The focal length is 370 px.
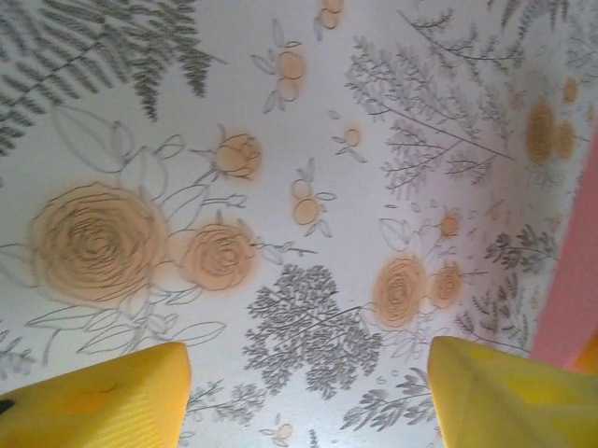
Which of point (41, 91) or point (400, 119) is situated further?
point (400, 119)

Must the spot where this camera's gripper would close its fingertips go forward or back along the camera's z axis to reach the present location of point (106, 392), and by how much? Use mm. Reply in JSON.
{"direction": "back", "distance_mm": 23}

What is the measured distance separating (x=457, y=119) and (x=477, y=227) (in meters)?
0.07

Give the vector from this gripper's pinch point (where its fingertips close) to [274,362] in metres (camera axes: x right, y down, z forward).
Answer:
(-0.014, 0.027, 0.067)

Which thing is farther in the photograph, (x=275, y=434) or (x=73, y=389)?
(x=275, y=434)

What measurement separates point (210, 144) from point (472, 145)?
0.539ft

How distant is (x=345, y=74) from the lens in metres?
0.17

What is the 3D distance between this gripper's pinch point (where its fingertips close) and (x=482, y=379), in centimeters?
4.1

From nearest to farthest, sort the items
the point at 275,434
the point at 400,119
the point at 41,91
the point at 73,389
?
the point at 73,389, the point at 41,91, the point at 275,434, the point at 400,119

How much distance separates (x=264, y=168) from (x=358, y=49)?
74mm

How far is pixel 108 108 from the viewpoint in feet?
0.38

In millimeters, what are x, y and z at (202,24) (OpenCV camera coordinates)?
(-36, -71, 129)

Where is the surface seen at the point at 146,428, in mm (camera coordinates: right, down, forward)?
(-31, 40, 71)

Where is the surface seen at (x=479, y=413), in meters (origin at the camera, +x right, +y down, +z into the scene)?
(0.033, 0.036, 0.068)

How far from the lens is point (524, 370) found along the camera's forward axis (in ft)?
0.23

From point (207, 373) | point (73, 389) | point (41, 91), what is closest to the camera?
point (73, 389)

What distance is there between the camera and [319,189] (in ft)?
0.54

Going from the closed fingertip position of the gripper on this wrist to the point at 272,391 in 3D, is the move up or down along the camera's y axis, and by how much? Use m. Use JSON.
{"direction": "down", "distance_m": 0.040}

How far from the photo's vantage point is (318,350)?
173mm

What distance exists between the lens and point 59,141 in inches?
4.33

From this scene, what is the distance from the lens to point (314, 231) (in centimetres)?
16.5

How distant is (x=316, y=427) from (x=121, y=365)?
13.0cm

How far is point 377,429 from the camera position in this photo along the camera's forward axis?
202 mm

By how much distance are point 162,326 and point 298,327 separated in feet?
0.20

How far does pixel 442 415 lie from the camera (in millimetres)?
87

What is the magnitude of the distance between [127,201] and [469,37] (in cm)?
20.6
